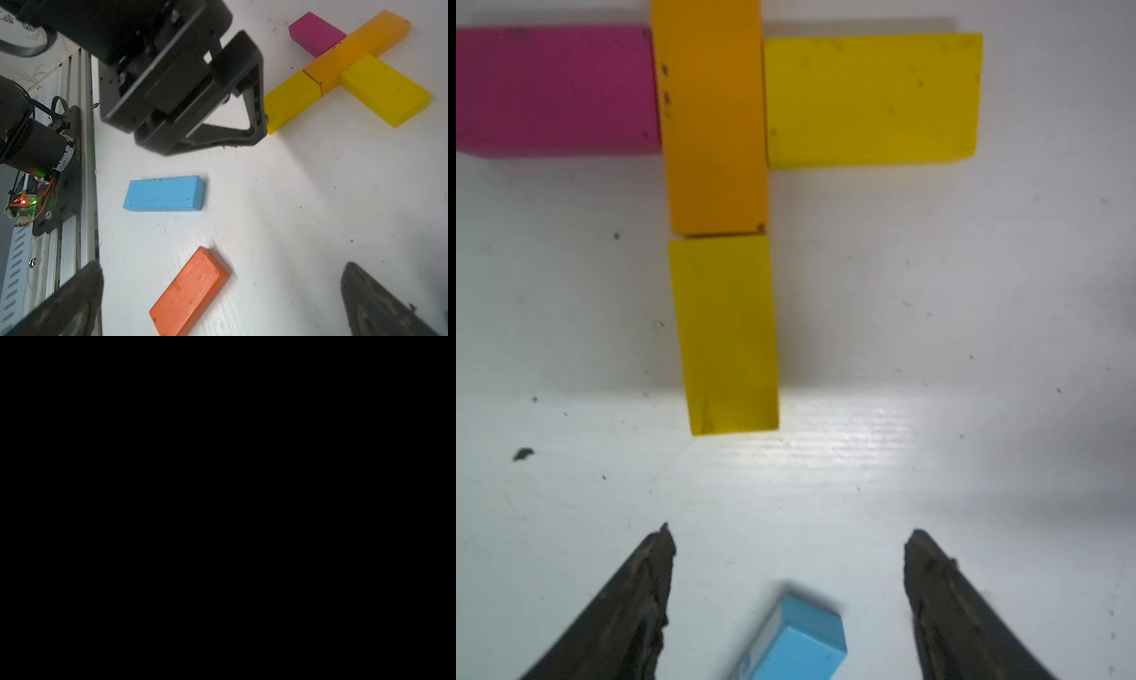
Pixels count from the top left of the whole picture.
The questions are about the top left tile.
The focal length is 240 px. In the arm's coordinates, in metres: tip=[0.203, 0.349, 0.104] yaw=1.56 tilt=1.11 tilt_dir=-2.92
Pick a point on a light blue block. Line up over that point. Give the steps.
Light blue block: pixel (165, 193)
Going straight down, the gripper lands at: (273, 292)
Error right in the picture ≈ -0.093 m
Error up in the picture ≈ 0.078 m
Picture right, in the arm's axes = (cos(yaw), sin(yaw)) = (cos(1.56), sin(1.56)) = (0.011, 1.000)
Picture up, in the arm's axes = (-sin(yaw), cos(yaw)) = (-1.000, 0.011)
Move = error right × picture right + error up × picture up = -0.093 × (0.011, 1.000) + 0.078 × (-1.000, 0.011) = (-0.079, -0.092) m
Goal = tip + move = (0.203, 0.349) + (-0.079, -0.092) = (0.124, 0.257) m
Distance to move = √((-0.079)² + (-0.092)²) = 0.121 m
Already lined up (within 0.02 m)? 0.121 ≥ 0.02, so no
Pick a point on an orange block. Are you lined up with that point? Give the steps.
Orange block: pixel (191, 296)
Going straight down, the gripper lands at: (273, 292)
Error right in the picture ≈ -0.059 m
Error up in the picture ≈ -0.002 m
Picture right, in the arm's axes = (cos(yaw), sin(yaw)) = (cos(1.56), sin(1.56)) = (0.011, 1.000)
Picture up, in the arm's axes = (-sin(yaw), cos(yaw)) = (-1.000, 0.011)
Move = error right × picture right + error up × picture up = -0.059 × (0.011, 1.000) + (-0.002) × (-1.000, 0.011) = (0.001, -0.059) m
Goal = tip + move = (0.203, 0.349) + (0.001, -0.059) = (0.204, 0.290) m
Distance to move = √(0.001² + (-0.059)²) = 0.059 m
Lined up (within 0.02 m)? 0.059 ≥ 0.02, so no
